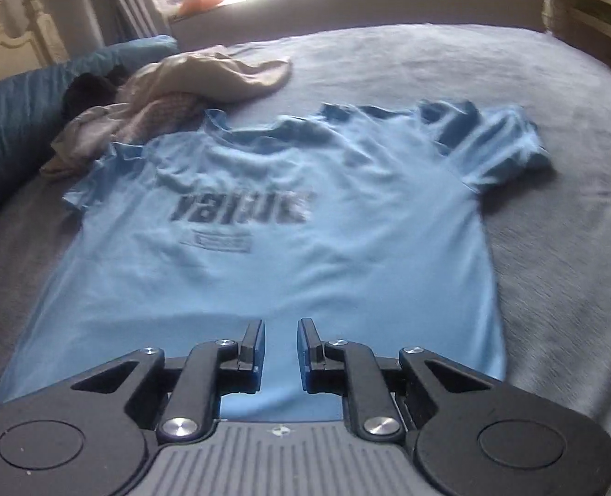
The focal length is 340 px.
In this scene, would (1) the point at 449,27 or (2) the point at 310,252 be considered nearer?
(2) the point at 310,252

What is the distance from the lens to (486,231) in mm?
277

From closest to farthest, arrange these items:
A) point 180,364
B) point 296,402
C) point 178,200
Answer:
point 180,364, point 296,402, point 178,200

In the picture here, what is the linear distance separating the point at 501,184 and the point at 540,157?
0.238ft

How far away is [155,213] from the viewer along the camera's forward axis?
396 millimetres

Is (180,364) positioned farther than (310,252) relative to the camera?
No

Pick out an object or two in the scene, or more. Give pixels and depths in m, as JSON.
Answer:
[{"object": "T-shirt", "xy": [330, 224], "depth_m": 0.317}]

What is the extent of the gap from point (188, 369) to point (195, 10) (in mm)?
2059

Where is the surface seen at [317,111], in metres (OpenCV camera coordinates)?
(0.020, -0.208, 0.502)

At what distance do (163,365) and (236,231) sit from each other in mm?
261

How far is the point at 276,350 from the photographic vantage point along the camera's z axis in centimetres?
24.2

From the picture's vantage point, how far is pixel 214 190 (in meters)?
0.398

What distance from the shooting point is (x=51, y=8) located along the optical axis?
1.033 m

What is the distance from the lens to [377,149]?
0.387 metres

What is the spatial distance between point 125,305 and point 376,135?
34.9cm

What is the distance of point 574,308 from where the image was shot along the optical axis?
0.671 feet

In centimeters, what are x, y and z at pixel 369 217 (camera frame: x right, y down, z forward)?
(5.9, -2.8, 31.3)

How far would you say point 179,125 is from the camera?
59.1cm
